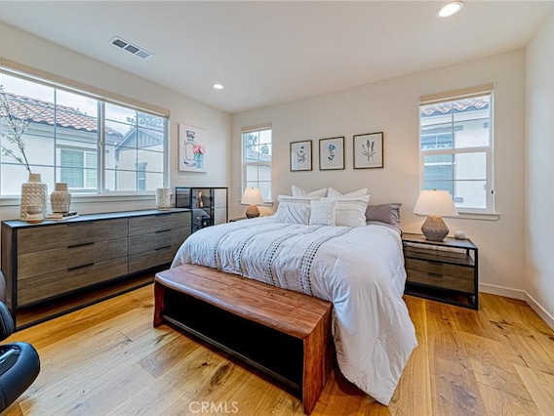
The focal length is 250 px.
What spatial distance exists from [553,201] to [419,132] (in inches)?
55.6

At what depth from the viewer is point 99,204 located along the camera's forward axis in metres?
2.80

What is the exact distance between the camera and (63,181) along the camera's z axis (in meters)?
2.57

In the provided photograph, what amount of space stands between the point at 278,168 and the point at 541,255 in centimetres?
321

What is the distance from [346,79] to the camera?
329cm

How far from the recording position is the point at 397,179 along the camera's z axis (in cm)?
327

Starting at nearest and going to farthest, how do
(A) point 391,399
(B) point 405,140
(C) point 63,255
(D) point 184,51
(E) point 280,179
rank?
(A) point 391,399 < (C) point 63,255 < (D) point 184,51 < (B) point 405,140 < (E) point 280,179

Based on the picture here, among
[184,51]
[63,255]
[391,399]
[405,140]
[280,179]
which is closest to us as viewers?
[391,399]

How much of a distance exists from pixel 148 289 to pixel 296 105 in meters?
3.39

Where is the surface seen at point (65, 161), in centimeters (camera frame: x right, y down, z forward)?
(-232, -51, 258)

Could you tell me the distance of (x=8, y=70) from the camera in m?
2.13

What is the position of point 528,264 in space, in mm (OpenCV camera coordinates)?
(2512, 562, 2614)

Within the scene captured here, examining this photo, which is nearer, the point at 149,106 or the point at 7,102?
the point at 7,102

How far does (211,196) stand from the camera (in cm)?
410

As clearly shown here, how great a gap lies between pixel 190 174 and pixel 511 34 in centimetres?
407

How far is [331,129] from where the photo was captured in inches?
147

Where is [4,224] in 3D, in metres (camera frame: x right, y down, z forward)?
(-2.37, 0.14, 2.01)

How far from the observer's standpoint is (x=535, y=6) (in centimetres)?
209

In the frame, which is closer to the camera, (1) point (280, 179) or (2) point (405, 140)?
(2) point (405, 140)

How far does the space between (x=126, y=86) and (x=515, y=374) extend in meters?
4.47

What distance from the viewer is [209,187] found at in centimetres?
424

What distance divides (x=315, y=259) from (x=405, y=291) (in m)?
1.80

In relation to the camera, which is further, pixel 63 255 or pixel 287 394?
pixel 63 255
